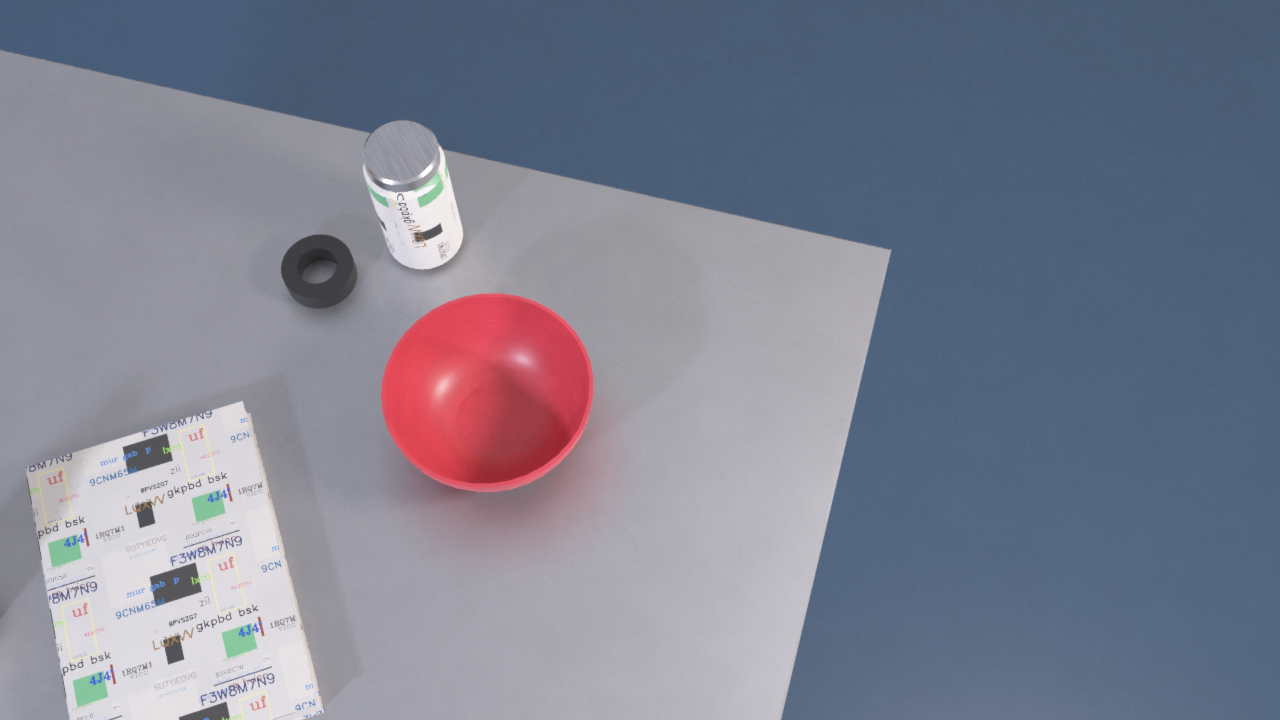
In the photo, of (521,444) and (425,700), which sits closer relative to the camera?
(425,700)

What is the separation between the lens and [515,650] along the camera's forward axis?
1142 millimetres

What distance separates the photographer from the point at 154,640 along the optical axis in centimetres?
112.6

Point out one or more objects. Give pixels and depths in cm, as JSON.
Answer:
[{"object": "jar", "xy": [412, 194], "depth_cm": 117.2}]

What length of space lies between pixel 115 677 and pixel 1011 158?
1.627 metres

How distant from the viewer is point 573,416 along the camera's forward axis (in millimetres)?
1191

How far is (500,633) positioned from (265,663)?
16.8 cm

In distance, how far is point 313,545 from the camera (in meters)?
1.179

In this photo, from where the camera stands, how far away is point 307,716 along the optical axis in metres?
1.124

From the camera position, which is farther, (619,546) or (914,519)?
(914,519)

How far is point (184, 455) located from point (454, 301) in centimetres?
23.4

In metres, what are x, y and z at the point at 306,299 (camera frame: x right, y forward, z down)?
(-0.265, 1.251, -0.048)

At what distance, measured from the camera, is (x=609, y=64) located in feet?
7.978

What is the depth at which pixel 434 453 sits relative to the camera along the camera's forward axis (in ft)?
3.904

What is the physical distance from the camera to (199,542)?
3.795ft

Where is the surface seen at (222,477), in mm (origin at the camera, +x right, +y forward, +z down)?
(-313, 1178, 88)

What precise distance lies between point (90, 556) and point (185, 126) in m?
0.391

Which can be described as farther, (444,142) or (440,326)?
(444,142)
